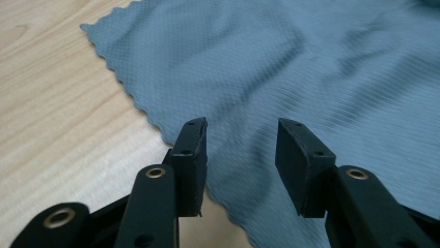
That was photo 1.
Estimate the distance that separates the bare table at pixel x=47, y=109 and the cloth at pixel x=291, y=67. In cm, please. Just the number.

15.3

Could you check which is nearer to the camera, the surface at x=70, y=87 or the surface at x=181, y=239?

surface at x=181, y=239

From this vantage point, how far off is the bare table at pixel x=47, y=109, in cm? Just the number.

13.3

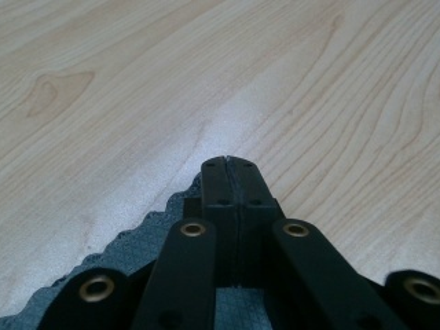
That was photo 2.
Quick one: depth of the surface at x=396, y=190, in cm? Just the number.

13.5

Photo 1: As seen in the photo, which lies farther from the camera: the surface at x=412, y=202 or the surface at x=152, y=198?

surface at x=412, y=202

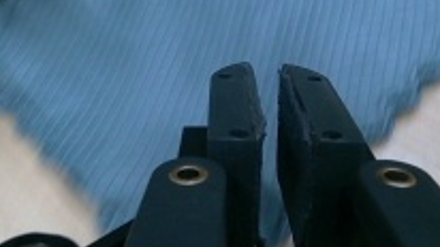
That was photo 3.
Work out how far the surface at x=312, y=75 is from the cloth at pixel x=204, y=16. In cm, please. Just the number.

6.8

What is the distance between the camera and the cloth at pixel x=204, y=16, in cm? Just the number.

15.4

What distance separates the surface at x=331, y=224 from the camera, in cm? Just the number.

7.4

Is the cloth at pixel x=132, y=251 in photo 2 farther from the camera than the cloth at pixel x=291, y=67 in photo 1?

No.

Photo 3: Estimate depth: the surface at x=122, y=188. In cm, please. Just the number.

12.7

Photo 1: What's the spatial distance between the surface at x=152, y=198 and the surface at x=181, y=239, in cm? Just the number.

5.7

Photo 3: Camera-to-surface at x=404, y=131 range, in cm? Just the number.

13.1

